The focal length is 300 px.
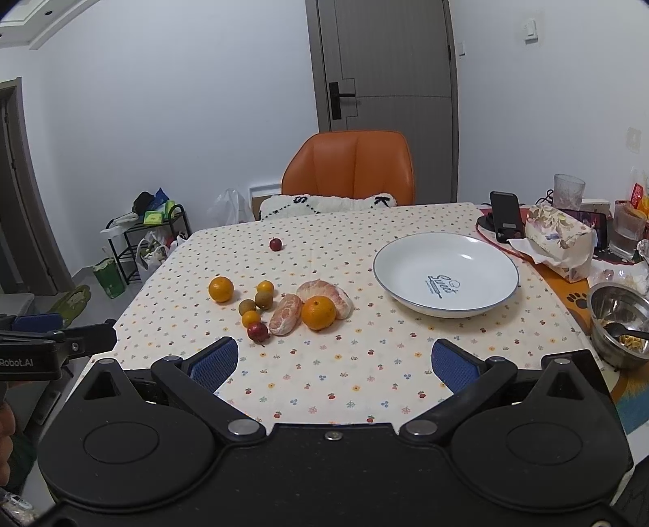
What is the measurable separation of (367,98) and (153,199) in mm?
1510

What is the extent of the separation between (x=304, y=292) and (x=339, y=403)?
18.0 cm

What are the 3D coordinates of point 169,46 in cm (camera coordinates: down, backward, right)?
(-141.7, -133.5, -105.0)

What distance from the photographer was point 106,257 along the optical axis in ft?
6.644

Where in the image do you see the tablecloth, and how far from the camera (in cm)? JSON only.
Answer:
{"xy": [345, 381], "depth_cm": 29.4}

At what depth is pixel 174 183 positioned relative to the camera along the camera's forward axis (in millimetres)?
1812

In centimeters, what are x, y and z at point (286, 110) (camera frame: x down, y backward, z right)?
(-94.2, -163.0, -28.5)

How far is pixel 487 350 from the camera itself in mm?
302

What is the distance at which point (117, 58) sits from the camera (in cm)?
129.8

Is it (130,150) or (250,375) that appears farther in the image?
(130,150)

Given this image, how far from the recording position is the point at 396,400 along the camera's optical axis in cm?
26.7

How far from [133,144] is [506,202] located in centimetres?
219.2

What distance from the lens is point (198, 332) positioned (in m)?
0.379

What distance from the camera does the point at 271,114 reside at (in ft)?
5.360

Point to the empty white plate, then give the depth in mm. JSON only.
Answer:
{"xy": [446, 279], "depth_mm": 420}

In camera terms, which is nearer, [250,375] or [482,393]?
[482,393]

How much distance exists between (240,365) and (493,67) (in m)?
1.580

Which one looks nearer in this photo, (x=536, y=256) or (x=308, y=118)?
(x=536, y=256)

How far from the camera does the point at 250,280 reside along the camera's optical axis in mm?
484
